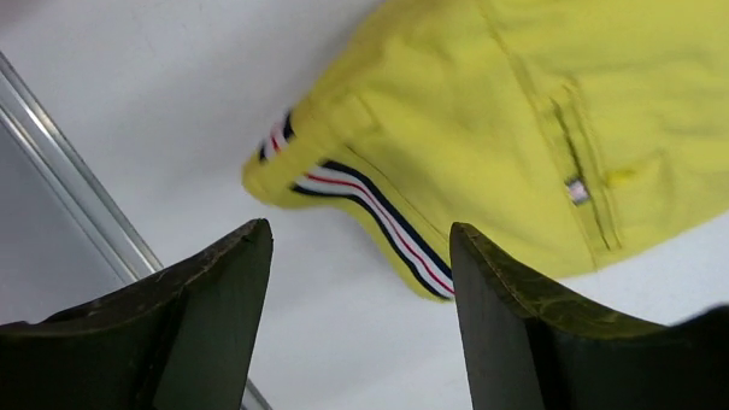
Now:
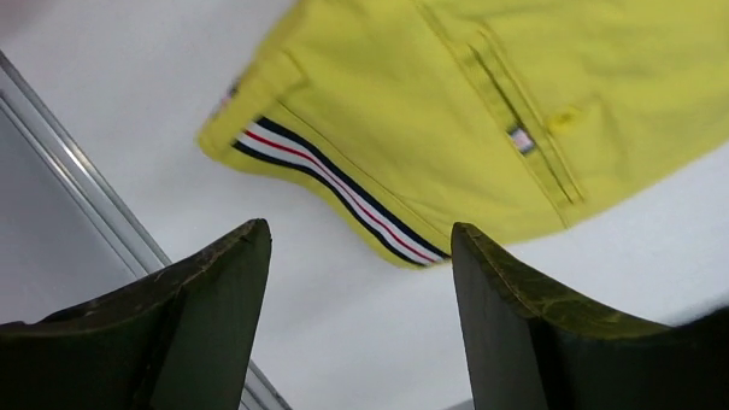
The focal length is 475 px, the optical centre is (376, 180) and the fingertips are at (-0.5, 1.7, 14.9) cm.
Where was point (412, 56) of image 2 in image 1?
[492, 107]
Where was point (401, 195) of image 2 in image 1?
[445, 233]
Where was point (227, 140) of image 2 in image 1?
[283, 183]
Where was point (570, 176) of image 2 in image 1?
[614, 225]
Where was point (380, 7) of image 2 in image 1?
[468, 56]
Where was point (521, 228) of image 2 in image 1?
[554, 269]
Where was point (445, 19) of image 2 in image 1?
[534, 73]
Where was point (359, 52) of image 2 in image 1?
[435, 99]
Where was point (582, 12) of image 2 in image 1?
[672, 73]
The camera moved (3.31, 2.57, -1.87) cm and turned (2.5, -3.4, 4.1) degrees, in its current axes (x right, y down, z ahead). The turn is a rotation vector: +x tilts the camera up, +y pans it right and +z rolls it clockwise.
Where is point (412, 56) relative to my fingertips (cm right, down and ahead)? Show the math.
In image 1: (492, 107)
Lens distortion: small
Corrected for the turn = (492, 107) rotated by (-2.5, 3.4, -4.1) degrees = (517, 118)
Shift in x = 517 - 412 = 105 px
Pixels from centre = 517 - 376 = 141 px
Depth = (focal length * move right - pixels from centre * move ahead) / shift = (475 * 3.31 - 141 * (-1.87)) / 105 = (1572.25 - (-263.67)) / 105 = 1835.92 / 105 = 17.5 cm
Right of the camera = (x - centre x) * depth / focal length = (412 - 376) * 17.5 / 475 = 1.3 cm
Down from the camera = (y - centre y) * depth / focal length = (56 - 180) * 17.5 / 475 = -4.6 cm
From the fingertips = (right, down, depth) - fingertips = (1.3, -4.6, 17.5) - (-0.5, 1.7, 14.9) = (1.8, -6.3, 2.6) cm
Would the fingertips close on that exact spot? no
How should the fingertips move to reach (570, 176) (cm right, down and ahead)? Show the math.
In image 1: (614, 225)
Lens distortion: small
Corrected for the turn = (614, 225) rotated by (-2.5, 3.4, -4.1) degrees = (655, 229)
Shift in x = 655 - 570 = 85 px
Pixels from centre = 655 - 376 = 279 px
Depth = (focal length * move right - pixels from centre * move ahead) / shift = (475 * 3.31 - 279 * (-1.87)) / 85 = (1572.25 - (-521.73)) / 85 = 2093.98 / 85 = 24.6 cm
Right of the camera = (x - centre x) * depth / focal length = (570 - 376) * 24.6 / 475 = 10.0 cm
Down from the camera = (y - centre y) * depth / focal length = (176 - 180) * 24.6 / 475 = -0.2 cm
From the fingertips = (right, down, depth) - fingertips = (10.0, -0.2, 24.6) - (-0.5, 1.7, 14.9) = (10.5, -1.9, 9.7) cm
Would the fingertips close on that exact spot? no
